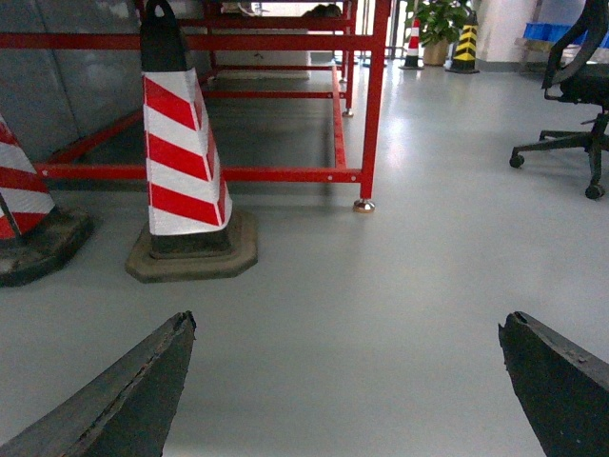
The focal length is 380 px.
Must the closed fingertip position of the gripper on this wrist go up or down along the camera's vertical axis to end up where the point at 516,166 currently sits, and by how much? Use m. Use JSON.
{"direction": "up", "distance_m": 0.365}

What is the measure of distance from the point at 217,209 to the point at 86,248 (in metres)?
0.47

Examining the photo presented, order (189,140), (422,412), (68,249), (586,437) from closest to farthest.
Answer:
(586,437), (422,412), (189,140), (68,249)

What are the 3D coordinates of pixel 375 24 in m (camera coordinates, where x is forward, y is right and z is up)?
(1.063, 0.184, 0.600)

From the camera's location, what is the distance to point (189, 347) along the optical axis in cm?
10.3

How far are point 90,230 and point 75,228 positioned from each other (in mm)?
84

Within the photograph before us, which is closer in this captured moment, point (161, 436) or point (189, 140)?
point (161, 436)

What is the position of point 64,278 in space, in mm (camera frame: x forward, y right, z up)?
(1050, -678, -112)

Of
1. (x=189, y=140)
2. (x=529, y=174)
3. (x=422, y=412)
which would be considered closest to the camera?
(x=422, y=412)

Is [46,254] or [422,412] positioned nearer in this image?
[422,412]

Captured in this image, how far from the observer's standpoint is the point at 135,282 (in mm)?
1037

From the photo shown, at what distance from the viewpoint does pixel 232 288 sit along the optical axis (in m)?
1.01

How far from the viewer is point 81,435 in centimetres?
6.3

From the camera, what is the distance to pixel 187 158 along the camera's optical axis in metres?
0.98

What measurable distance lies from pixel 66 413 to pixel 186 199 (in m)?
1.01

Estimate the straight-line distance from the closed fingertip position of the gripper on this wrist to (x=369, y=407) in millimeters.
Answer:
702

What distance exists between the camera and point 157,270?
3.397 ft

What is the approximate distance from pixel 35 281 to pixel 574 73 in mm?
2022

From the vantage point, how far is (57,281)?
104.1 centimetres

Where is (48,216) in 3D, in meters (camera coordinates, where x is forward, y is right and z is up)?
(1.151, -0.793, 0.065)

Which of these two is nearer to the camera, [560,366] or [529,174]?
[560,366]

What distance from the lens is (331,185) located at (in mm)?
1608

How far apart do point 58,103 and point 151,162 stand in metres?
1.09

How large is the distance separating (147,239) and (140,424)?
1.19m

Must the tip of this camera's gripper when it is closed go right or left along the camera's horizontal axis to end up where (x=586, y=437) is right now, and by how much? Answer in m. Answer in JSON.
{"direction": "right", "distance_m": 0.043}

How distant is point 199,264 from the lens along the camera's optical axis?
1.06m

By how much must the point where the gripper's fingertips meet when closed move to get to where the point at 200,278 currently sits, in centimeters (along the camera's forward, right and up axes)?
(94.6, -31.0, -8.9)
